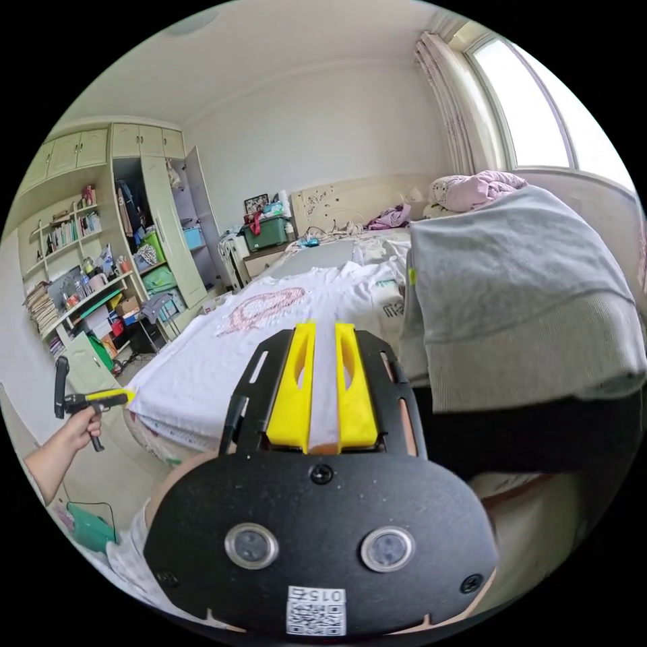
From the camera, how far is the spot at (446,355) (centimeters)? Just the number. 16.7
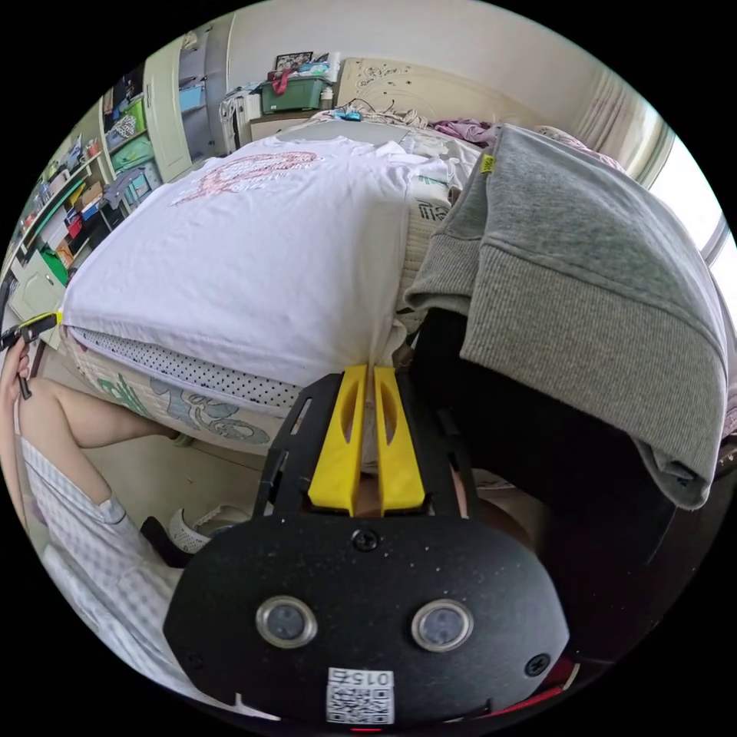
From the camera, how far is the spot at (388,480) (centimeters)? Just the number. 6.4
